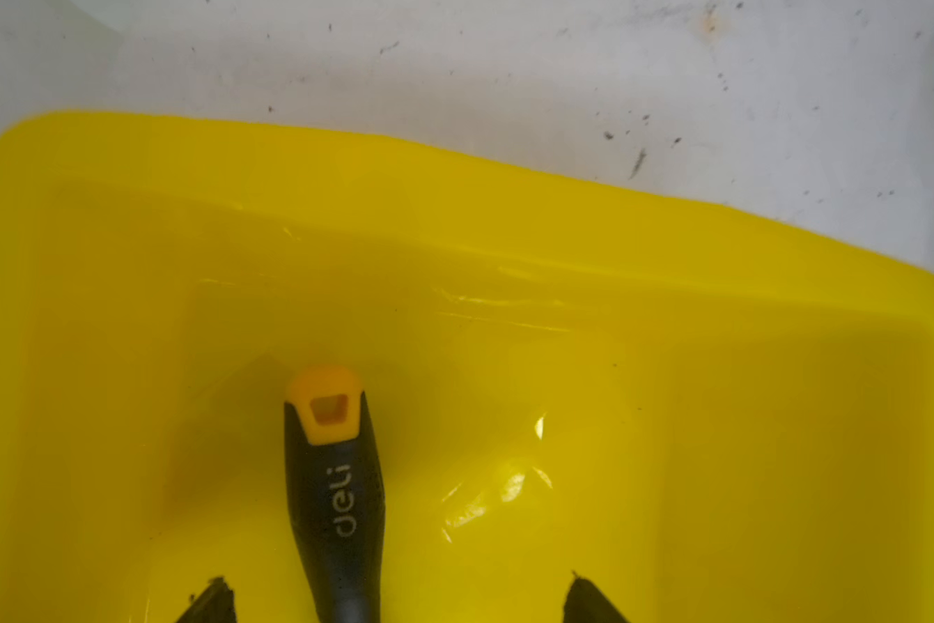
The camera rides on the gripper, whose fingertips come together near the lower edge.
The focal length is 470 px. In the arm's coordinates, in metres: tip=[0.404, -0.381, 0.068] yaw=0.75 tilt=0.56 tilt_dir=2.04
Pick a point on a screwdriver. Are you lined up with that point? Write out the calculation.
Screwdriver: pixel (333, 474)
Spot straight below the gripper: (385, 564)
Error right in the image ≈ -0.014 m
Error up in the image ≈ 0.023 m
Image right, in the arm's axes = (cos(yaw), sin(yaw)) = (cos(0.75), sin(0.75)) = (0.732, 0.682)
Image up, in the arm's axes = (-sin(yaw), cos(yaw)) = (-0.682, 0.732)
Move = error right × image right + error up × image up = -0.014 × (0.732, 0.682) + 0.023 × (-0.682, 0.732) = (-0.026, 0.007) m
New position = tip + move = (0.404, -0.381) + (-0.026, 0.007) = (0.378, -0.374) m
Distance to move = √((-0.026)² + 0.007²) = 0.027 m
Lined up (within 0.02 m)? 0.027 ≥ 0.02, so no
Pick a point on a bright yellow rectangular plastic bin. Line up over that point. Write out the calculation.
Bright yellow rectangular plastic bin: pixel (667, 387)
Spot straight below the gripper: (385, 564)
Error right in the image ≈ 0.095 m
Error up in the image ≈ 0.042 m
Image right, in the arm's axes = (cos(yaw), sin(yaw)) = (cos(0.75), sin(0.75)) = (0.732, 0.682)
Image up, in the arm's axes = (-sin(yaw), cos(yaw)) = (-0.682, 0.732)
Move = error right × image right + error up × image up = 0.095 × (0.732, 0.682) + 0.042 × (-0.682, 0.732) = (0.041, 0.096) m
New position = tip + move = (0.404, -0.381) + (0.041, 0.096) = (0.445, -0.285) m
Distance to move = √(0.041² + 0.096²) = 0.104 m
Lined up before moving (within 0.02 m)? 0.104 ≥ 0.02, so no
